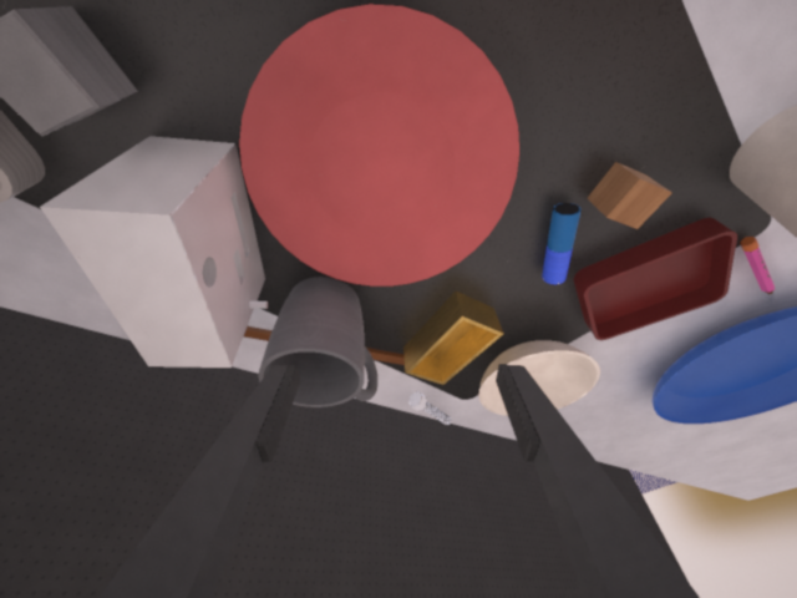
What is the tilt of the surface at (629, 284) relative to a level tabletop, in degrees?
Around 0 degrees
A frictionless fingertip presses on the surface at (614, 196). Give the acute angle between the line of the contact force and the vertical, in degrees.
Around 89 degrees
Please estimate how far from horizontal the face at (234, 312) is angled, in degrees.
Around 90 degrees
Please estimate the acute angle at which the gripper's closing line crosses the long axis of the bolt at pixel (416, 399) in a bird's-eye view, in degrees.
Around 52 degrees
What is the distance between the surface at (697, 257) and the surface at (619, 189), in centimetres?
Around 13.3cm
